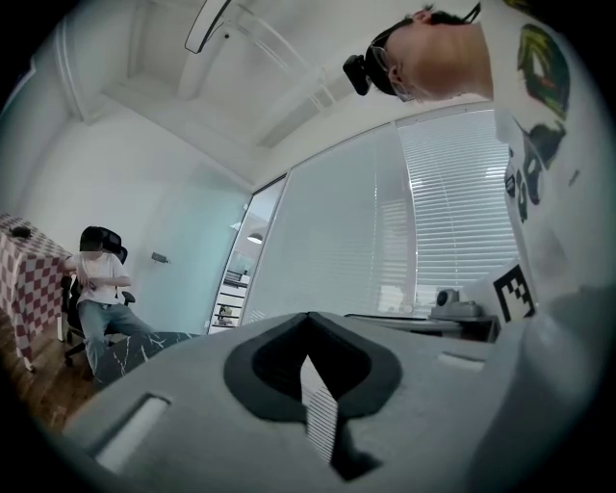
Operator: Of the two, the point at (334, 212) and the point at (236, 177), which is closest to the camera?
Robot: The point at (334, 212)
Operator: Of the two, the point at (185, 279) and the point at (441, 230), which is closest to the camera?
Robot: The point at (441, 230)
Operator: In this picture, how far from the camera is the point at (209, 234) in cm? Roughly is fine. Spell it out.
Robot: One hundred seventy-three centimetres
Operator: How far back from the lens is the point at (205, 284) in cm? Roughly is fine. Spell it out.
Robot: One hundred sixty-six centimetres
